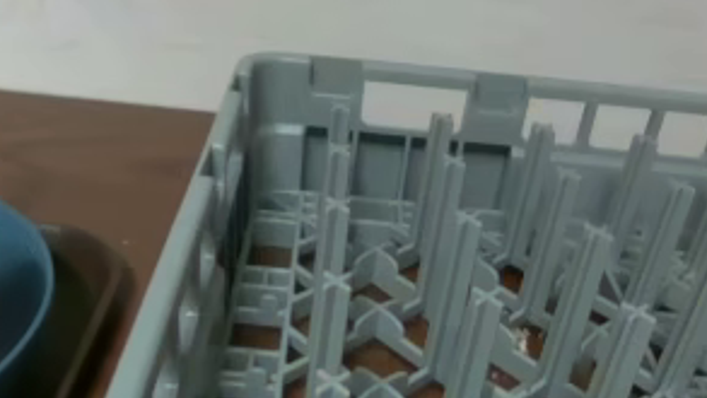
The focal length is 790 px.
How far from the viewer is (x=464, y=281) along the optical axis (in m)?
0.339

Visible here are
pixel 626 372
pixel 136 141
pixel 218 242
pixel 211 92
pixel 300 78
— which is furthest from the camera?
pixel 211 92

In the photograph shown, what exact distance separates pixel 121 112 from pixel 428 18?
0.244m

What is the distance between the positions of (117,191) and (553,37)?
333 millimetres

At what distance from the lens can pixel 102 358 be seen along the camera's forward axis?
35.0 cm

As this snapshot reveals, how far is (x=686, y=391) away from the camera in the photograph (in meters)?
0.359

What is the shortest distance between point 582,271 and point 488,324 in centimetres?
7.6

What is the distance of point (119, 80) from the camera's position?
0.611m

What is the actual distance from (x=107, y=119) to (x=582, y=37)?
1.179 feet

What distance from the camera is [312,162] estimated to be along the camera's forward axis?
471 millimetres

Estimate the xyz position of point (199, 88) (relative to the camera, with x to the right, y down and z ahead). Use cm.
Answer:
(-12.2, -8.7, 61.3)

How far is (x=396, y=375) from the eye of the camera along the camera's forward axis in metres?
0.337

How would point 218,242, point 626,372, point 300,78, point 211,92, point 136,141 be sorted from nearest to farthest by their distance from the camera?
point 626,372 → point 218,242 → point 300,78 → point 136,141 → point 211,92

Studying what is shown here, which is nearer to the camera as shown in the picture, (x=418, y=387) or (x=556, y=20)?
(x=418, y=387)

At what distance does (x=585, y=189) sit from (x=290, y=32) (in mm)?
250

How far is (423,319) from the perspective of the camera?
394 millimetres

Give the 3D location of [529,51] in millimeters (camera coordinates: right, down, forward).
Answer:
(129, -109, 595)

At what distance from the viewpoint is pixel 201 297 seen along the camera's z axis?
288mm

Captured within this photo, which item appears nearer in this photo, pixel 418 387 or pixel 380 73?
pixel 418 387

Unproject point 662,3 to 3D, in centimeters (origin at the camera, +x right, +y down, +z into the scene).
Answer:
(21.9, -13.9, 57.7)

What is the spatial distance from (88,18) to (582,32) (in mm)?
368

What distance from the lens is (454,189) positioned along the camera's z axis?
38.7cm

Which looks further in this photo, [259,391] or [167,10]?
[167,10]
